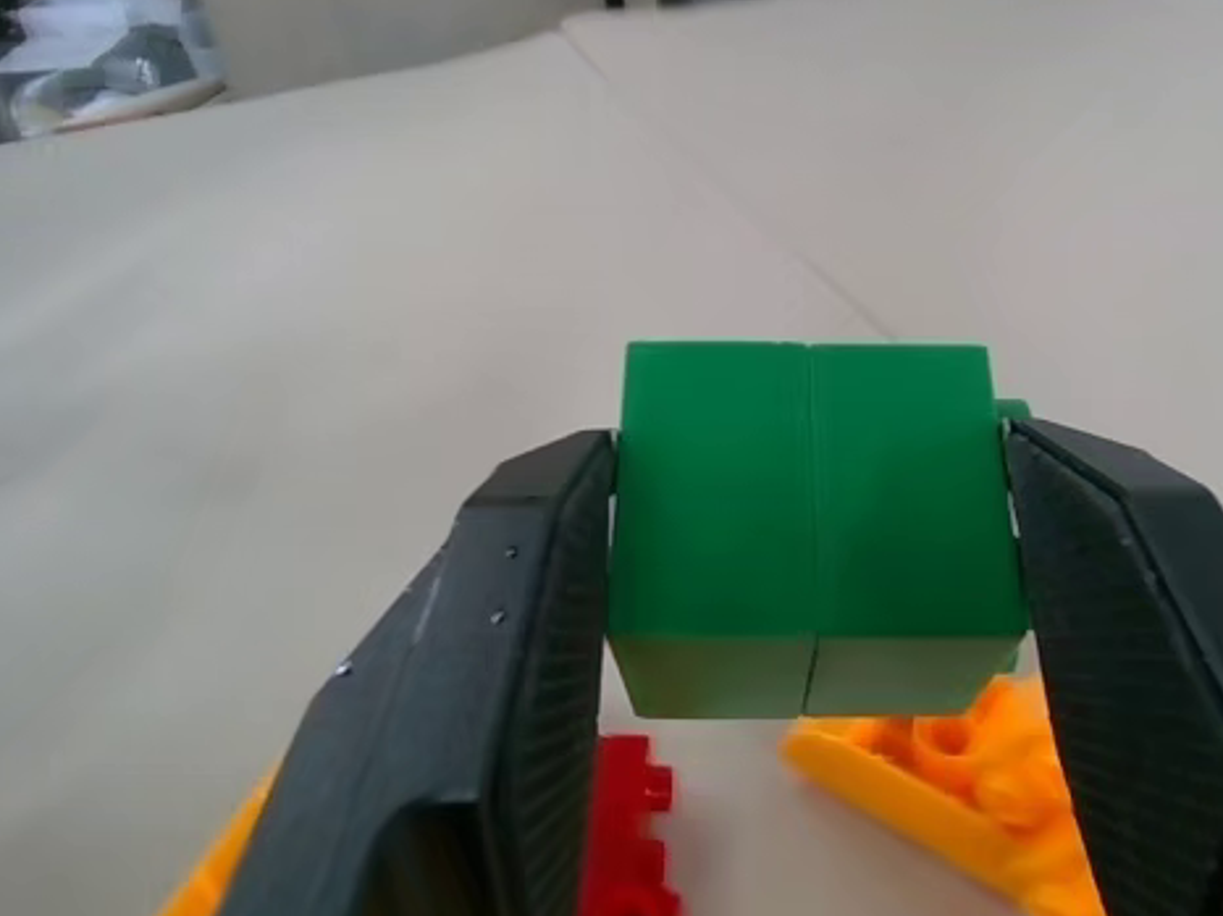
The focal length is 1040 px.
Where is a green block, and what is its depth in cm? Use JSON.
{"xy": [709, 576], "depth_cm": 9.3}
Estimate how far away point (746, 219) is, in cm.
42.0
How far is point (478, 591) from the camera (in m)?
0.069
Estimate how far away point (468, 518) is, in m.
0.076
